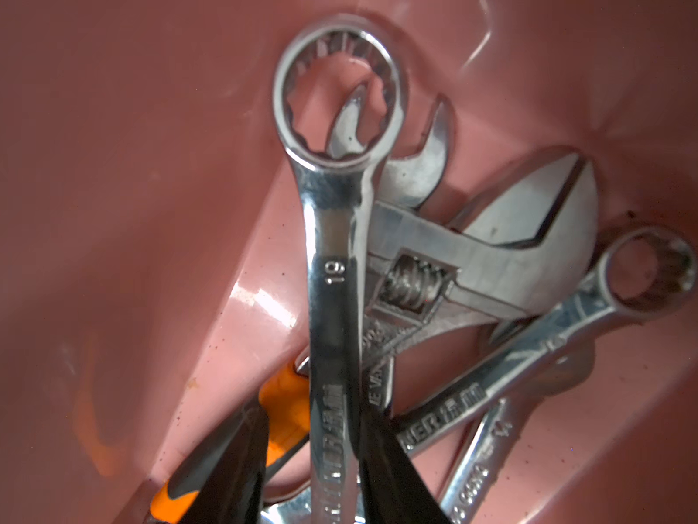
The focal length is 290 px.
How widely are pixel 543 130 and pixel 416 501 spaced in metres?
0.091

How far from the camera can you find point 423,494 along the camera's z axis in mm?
66

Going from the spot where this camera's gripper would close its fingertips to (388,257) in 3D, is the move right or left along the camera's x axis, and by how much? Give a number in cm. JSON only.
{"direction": "right", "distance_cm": 2.0}

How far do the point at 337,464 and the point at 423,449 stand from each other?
3.0 cm

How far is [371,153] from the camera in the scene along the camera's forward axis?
7.2cm

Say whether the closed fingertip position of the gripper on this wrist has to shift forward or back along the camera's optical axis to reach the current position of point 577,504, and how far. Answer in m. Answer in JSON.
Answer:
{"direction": "forward", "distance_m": 0.018}

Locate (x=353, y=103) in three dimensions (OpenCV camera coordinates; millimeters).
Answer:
(1, -40, 80)

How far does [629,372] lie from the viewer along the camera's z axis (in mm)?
100

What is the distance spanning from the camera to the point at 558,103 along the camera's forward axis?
0.083 meters

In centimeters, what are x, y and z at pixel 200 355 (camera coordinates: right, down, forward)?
(-5.7, 3.3, 10.6)

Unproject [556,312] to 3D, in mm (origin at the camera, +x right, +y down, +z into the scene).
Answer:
(56, 13, 87)

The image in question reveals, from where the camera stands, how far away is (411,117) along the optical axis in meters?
0.085

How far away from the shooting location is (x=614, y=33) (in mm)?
79

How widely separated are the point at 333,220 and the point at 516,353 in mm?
65

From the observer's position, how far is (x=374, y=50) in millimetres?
75

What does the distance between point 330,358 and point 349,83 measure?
0.072m

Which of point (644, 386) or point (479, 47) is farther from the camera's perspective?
point (644, 386)

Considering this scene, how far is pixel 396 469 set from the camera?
0.072 metres

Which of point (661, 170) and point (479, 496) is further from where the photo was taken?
point (479, 496)

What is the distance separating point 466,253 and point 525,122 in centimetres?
3.7

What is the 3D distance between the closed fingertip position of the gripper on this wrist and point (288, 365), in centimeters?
2.1

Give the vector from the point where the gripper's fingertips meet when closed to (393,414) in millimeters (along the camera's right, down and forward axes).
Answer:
(24, -1, 9)

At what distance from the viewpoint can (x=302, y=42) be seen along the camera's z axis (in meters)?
0.070

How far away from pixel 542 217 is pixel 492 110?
0.030m
